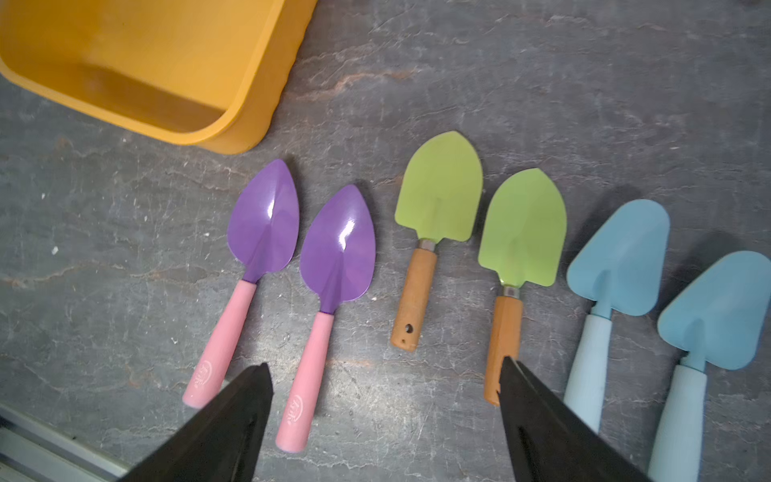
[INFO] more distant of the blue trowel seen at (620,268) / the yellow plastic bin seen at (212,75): yellow plastic bin
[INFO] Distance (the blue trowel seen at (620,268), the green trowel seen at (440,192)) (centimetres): 16
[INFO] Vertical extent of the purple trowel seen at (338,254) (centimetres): 4
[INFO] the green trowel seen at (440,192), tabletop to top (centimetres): 4
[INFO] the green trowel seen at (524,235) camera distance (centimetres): 25
